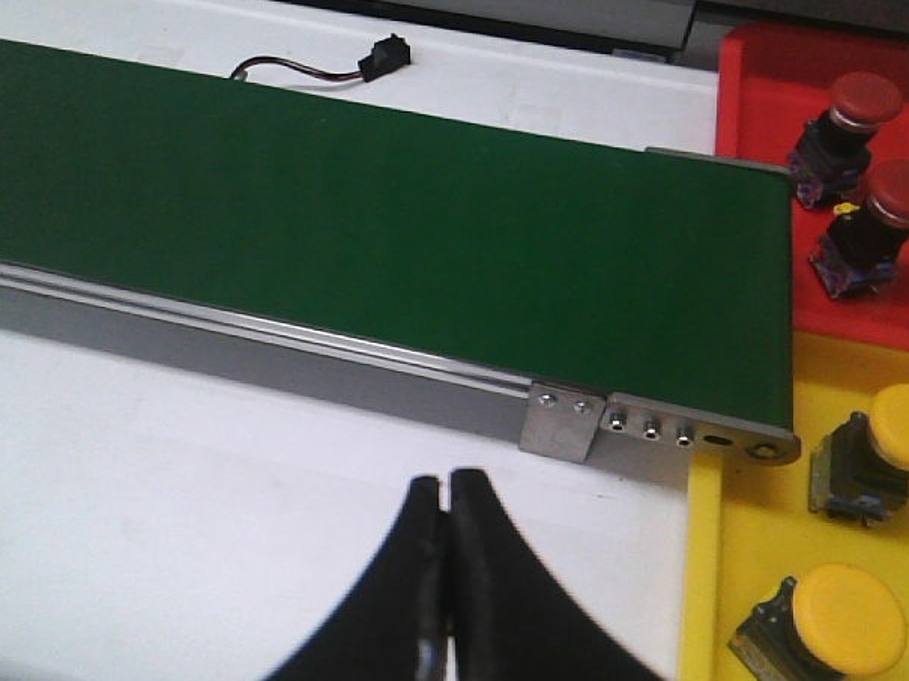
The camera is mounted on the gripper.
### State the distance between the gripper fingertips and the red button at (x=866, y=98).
39.9 centimeters

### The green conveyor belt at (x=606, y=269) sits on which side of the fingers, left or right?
right

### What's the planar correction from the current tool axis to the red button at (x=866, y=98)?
right: 22.4 centimeters, up: 4.6 centimeters

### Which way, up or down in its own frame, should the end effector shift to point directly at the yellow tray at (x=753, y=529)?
down

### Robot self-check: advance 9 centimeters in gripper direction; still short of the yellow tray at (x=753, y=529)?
yes

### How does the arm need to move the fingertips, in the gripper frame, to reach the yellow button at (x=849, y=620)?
right: 13.8 centimeters, down: 11.5 centimeters, forward: 11.1 centimeters

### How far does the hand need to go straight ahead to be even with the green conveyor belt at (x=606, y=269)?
24.3 centimeters

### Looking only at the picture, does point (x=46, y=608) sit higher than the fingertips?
no

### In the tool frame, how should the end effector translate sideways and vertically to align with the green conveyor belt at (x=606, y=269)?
right: 7.3 centimeters, down: 2.7 centimeters

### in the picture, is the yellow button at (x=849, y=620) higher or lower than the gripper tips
lower

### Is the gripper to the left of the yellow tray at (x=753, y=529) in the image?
yes

